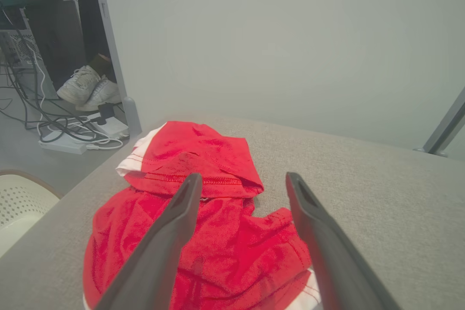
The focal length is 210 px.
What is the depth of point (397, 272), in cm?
17.3
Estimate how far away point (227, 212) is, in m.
0.172
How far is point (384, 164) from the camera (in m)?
0.302
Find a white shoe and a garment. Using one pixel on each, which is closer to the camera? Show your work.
White shoe: at (75, 91), depth ≈ 94.1 cm
Garment: at (244, 263), depth ≈ 16.3 cm
Comparison: 16.3 < 94.1
Answer: garment
